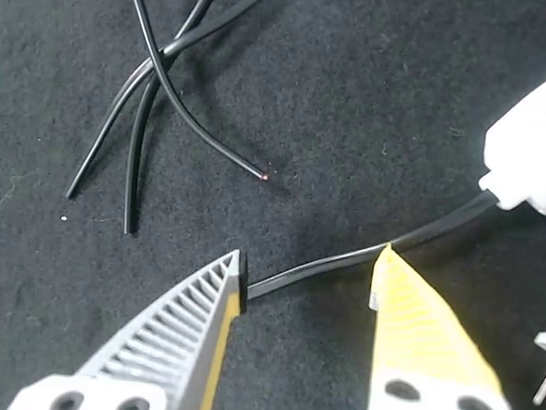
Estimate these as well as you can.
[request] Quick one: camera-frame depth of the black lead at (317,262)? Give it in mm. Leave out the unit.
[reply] 143
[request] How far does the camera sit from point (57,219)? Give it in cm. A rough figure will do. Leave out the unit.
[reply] 18
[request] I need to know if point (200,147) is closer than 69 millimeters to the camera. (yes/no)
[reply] no
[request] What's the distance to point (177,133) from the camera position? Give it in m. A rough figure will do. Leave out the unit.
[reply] 0.17
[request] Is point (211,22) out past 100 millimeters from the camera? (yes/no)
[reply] yes
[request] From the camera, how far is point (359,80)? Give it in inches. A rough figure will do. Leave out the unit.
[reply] 6
